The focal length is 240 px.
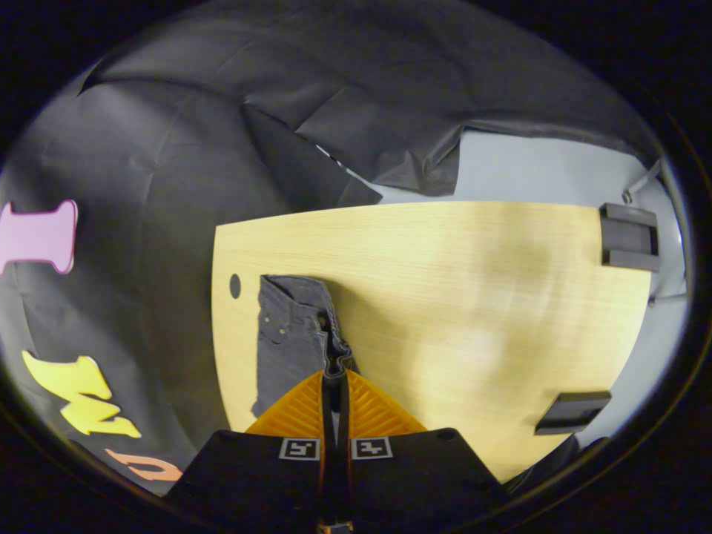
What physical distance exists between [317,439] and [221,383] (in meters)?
0.701

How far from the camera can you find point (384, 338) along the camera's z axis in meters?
0.241

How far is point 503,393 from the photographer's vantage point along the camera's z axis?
161 millimetres

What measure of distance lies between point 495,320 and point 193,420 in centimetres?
80.7

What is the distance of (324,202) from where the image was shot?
0.874 meters

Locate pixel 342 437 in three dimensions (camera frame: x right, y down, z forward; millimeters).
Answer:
(-3, 75, 70)

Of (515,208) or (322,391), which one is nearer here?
(322,391)

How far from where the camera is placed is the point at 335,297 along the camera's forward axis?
0.283 m

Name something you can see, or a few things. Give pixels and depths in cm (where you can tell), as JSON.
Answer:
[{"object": "table", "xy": [451, 297], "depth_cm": 20.4}, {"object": "waist", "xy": [335, 348]}]

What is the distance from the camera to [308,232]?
1.039 feet

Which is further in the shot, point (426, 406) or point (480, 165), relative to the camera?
point (480, 165)

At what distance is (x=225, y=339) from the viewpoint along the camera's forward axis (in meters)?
0.499

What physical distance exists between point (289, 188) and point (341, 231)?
518 mm

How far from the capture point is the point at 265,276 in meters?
0.356

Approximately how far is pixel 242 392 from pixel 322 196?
778 millimetres

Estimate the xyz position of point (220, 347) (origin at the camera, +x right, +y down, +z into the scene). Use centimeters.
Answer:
(-35.5, 24.3, 52.3)

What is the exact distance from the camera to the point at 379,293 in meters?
0.249

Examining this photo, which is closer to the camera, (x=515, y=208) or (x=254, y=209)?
(x=515, y=208)
